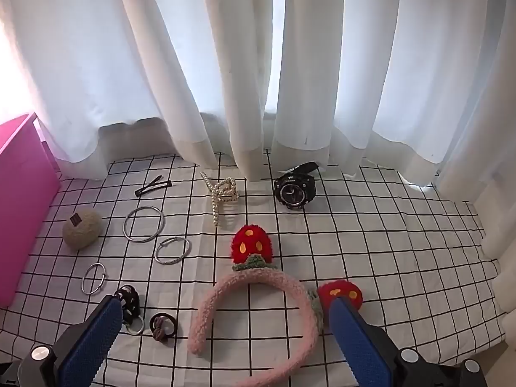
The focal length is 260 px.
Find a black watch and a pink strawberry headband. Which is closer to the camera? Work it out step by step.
Black watch: pixel (295, 191), depth ~ 38.8 cm
Pink strawberry headband: pixel (262, 316), depth ~ 32.0 cm
Comparison: 32.0 < 38.8
Closer to the camera: pink strawberry headband
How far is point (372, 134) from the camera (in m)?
0.42
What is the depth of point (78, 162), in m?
0.43
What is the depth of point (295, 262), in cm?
36.0
